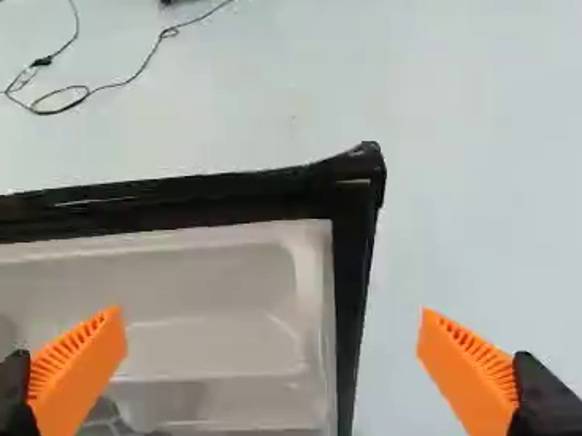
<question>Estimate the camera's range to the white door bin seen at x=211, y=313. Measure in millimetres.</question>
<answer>358 mm</answer>
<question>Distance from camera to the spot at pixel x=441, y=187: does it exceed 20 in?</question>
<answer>yes</answer>
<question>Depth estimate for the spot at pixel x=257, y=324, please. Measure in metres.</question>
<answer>0.358 m</answer>
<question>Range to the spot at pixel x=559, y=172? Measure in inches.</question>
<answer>51.3 in</answer>
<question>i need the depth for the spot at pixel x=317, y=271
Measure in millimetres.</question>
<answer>262 mm</answer>
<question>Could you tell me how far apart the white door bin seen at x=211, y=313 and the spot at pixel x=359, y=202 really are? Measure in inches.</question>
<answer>7.5 in</answer>
